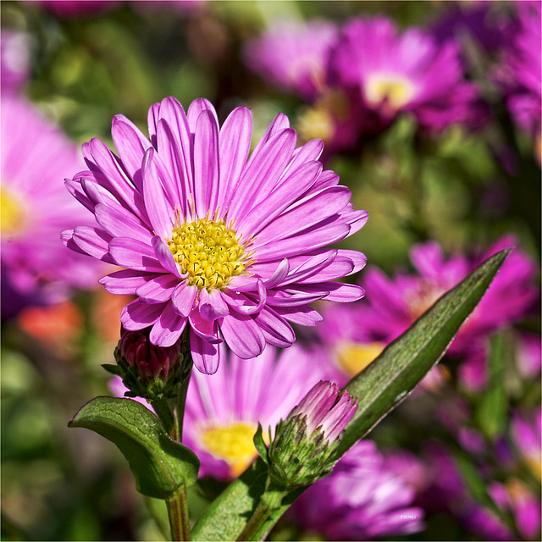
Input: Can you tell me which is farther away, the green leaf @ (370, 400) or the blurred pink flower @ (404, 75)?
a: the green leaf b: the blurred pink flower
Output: b
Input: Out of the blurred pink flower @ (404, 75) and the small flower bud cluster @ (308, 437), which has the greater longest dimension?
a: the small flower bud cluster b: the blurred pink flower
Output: b
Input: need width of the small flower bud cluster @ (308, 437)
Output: 7 millimeters
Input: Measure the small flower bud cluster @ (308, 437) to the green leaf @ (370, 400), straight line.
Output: 10 millimeters
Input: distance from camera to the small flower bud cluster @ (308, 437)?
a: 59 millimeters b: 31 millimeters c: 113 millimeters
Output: c
